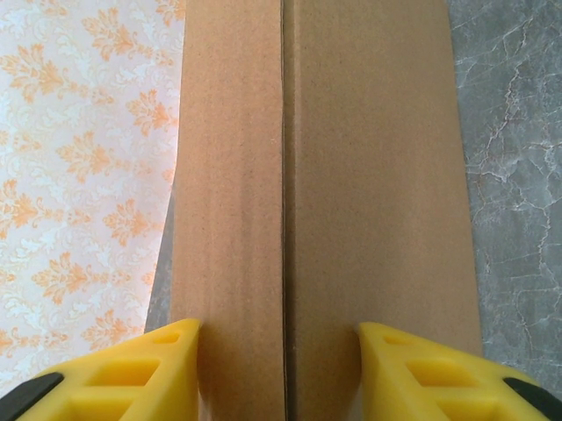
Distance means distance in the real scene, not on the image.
Input: What's the spatial distance between the spot at pixel (126,15) and the spot at pixel (302,314)?
Output: 45.1 cm
Input: am i right that the spot at pixel (536,254) is further from camera than the spot at pixel (328,397)
Yes or no?
Output: Yes
Input: Say which is more distant from the camera: the spot at pixel (310,17) or the spot at pixel (126,15).
Output: The spot at pixel (126,15)
Input: Need the farther of the spot at pixel (302,314) and the spot at pixel (538,82) from the camera.
Output: The spot at pixel (538,82)
Input: Could you estimate how far the spot at pixel (420,289) is from the camera?
Output: 12.0 cm
